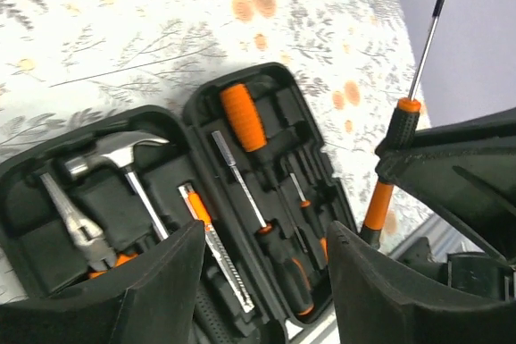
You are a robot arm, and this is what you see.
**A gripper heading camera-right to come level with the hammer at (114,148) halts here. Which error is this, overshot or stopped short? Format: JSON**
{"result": "overshot"}

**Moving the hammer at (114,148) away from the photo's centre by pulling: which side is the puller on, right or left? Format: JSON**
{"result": "left"}

